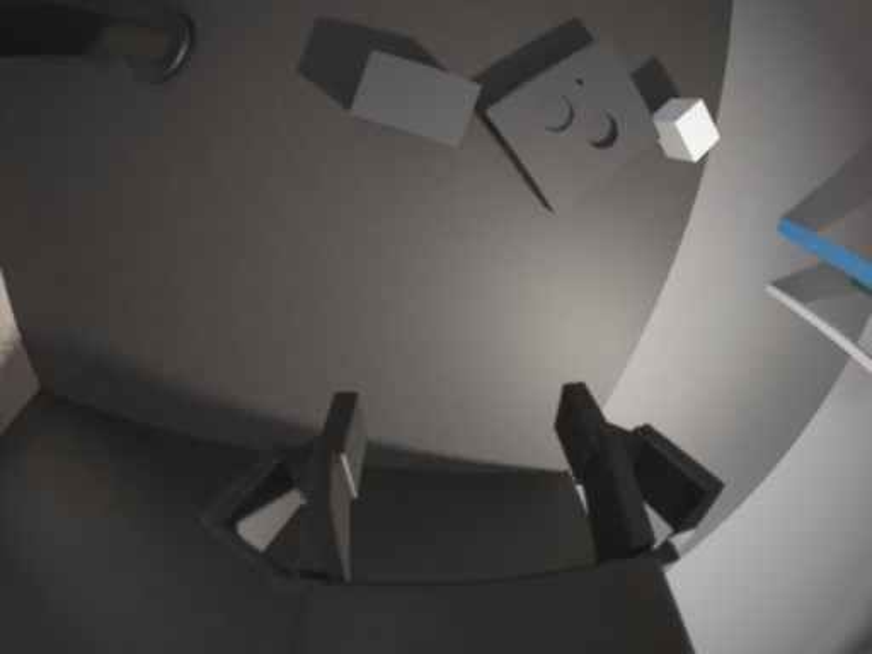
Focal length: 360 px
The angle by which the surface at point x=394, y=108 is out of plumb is 90 deg.
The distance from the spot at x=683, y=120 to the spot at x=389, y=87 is 31.0 centimeters.
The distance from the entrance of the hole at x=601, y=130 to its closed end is 0.8 centimeters.
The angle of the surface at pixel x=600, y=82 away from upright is 90 deg.
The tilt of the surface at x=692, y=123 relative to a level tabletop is 1 deg.
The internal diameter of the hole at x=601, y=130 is 4.2 centimeters.
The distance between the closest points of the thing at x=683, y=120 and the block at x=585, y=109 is 1.0 centimeters.
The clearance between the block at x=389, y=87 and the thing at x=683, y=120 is 21.9 centimeters.
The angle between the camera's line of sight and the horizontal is 60 deg.
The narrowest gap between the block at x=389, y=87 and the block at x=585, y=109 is 1.7 centimeters.
